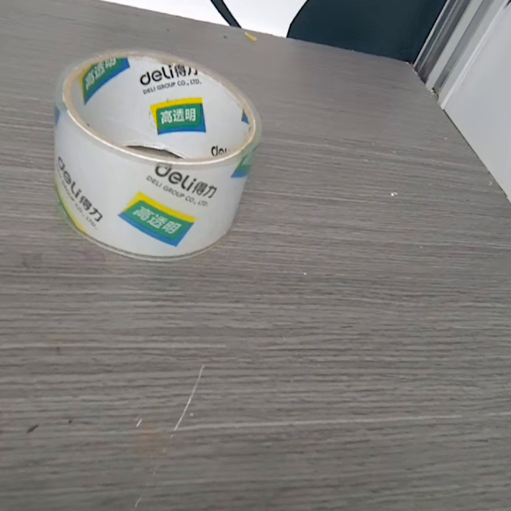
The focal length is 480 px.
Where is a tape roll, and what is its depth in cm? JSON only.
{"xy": [157, 130], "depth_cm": 26.4}
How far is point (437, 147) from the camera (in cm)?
36.2
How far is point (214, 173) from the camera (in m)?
0.20
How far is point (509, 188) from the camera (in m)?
0.41
